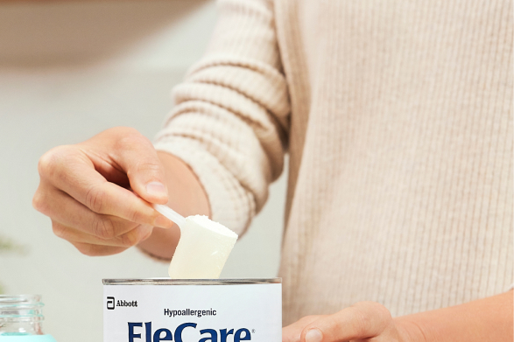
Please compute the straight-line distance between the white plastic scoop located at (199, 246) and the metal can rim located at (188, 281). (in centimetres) Roughly 6.4 centimetres.
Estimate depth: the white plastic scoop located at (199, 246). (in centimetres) Depth: 70.4 centimetres.
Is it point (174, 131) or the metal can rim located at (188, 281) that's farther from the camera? Point (174, 131), by depth.
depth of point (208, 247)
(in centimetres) About 70.5 centimetres.
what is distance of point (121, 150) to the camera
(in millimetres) I'd estimate 777 millimetres.
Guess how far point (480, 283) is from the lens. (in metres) It's roughly 0.958 metres from the lens.
